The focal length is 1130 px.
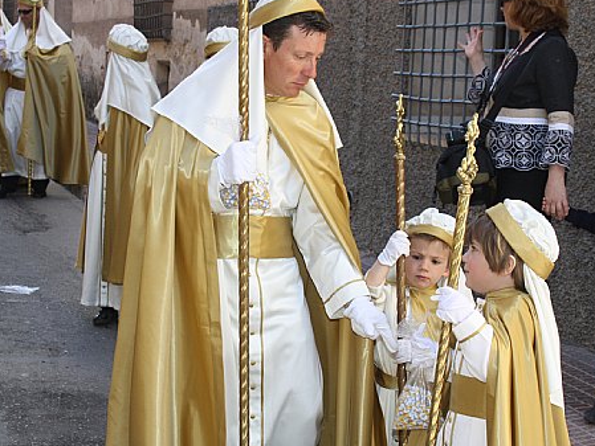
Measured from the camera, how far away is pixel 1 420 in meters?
5.15

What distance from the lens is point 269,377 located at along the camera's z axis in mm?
3562

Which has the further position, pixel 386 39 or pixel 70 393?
pixel 386 39

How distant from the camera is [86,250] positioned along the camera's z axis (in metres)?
6.71

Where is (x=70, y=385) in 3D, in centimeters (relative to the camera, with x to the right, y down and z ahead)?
(-114, 82, 569)

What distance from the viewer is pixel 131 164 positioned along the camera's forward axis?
6.63 m

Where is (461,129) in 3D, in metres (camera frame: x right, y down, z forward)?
(0.72, -0.41, 4.90)

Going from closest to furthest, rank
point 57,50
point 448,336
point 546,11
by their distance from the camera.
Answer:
point 448,336, point 546,11, point 57,50

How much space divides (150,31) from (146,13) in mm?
487

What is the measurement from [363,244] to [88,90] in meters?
12.4

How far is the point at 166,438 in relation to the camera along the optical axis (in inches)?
135

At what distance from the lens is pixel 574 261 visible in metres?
6.16

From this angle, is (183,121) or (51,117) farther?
(51,117)

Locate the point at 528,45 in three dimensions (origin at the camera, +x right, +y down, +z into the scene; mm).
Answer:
(979, -754, 4770)

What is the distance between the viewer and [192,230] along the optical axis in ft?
11.3

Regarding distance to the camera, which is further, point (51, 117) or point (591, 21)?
point (51, 117)

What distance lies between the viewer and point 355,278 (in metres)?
3.50

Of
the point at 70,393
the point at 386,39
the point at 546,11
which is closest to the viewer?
the point at 546,11

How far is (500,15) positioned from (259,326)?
177 inches

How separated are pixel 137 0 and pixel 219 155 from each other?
1385cm

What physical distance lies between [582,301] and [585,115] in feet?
3.29

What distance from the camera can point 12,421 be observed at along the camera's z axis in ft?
16.9

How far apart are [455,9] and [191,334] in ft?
16.4
